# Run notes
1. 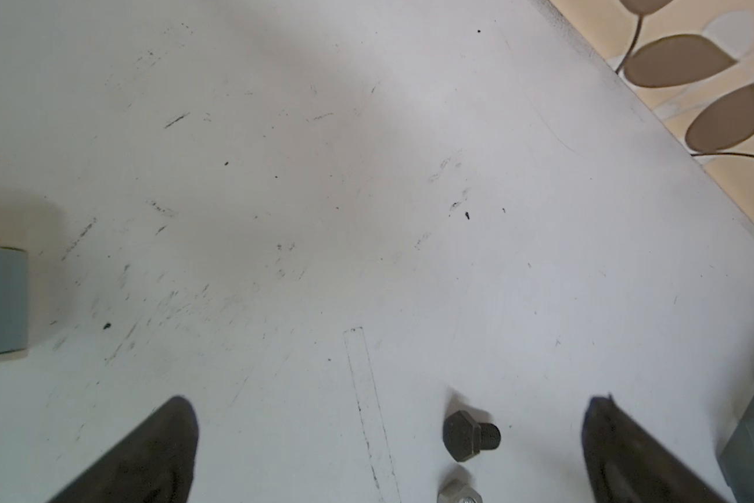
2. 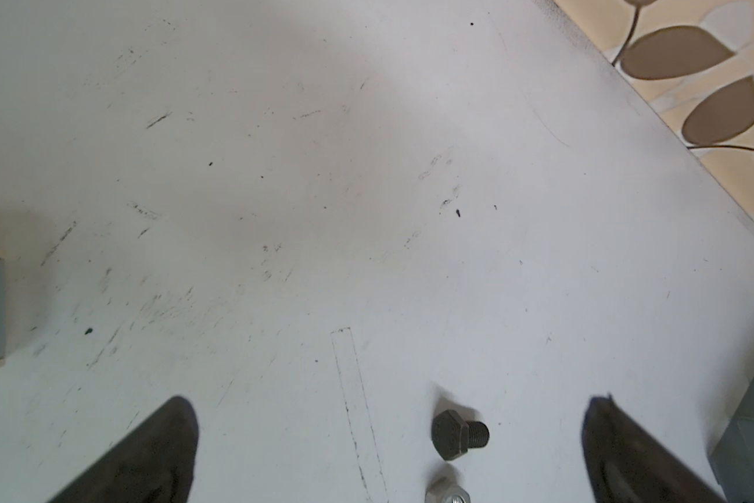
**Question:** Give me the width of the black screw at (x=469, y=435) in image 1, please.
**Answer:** 3.1cm

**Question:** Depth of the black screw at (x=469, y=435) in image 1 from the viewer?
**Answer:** 22.0cm

